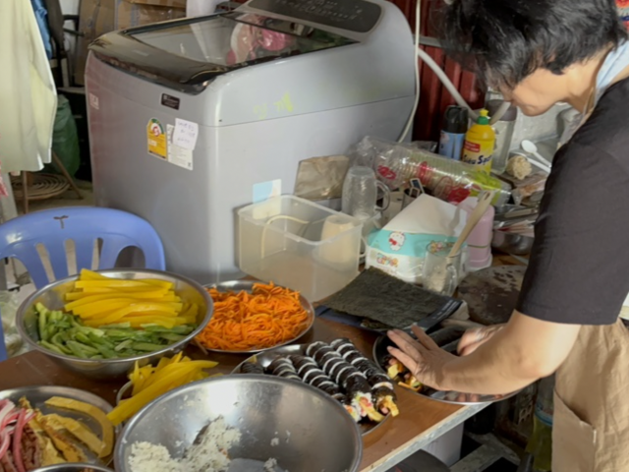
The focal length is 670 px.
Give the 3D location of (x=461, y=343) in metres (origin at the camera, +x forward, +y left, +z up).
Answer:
(1.21, -0.26, -0.19)

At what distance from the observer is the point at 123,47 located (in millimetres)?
1645

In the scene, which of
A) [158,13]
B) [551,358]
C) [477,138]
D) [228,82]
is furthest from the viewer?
[158,13]

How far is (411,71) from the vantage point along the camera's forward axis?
5.77 ft

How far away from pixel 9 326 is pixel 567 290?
5.31 ft

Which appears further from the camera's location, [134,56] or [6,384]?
[134,56]

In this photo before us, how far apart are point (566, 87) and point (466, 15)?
6.9 inches

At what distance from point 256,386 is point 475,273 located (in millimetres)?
643

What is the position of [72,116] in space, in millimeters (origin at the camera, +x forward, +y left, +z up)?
(4039, 1452, 716)

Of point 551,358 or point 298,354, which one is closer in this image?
point 551,358

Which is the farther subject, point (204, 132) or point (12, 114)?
point (12, 114)

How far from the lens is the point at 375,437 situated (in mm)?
1050

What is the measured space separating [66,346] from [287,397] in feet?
1.31

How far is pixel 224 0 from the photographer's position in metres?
2.38

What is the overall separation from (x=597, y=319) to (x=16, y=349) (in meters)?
1.53

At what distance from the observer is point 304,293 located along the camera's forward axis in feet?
4.76

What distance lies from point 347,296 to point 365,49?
0.63 metres

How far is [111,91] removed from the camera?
1.64 meters

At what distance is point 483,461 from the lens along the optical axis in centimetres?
191

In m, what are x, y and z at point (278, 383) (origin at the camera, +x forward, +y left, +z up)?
(1.04, 0.06, -0.23)

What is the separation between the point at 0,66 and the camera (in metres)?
2.52

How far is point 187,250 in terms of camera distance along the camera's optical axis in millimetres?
1600

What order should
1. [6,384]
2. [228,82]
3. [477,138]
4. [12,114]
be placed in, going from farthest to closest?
1. [12,114]
2. [477,138]
3. [228,82]
4. [6,384]
